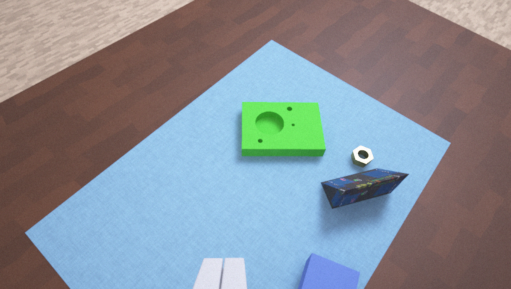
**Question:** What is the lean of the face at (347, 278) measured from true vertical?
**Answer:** approximately 90 deg

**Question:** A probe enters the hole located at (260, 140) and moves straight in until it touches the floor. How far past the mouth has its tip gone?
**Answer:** approximately 0.006 meters

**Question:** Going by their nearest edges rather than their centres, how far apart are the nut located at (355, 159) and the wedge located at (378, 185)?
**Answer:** approximately 0.006 meters

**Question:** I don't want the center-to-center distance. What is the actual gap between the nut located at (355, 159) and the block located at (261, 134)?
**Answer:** approximately 0.041 meters

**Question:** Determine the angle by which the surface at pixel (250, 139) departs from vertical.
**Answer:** approximately 90 deg

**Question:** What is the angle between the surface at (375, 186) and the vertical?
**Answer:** approximately 0 deg

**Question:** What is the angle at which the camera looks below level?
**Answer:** approximately 57 deg

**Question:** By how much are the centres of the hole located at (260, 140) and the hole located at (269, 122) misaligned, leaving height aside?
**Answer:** approximately 0.036 meters

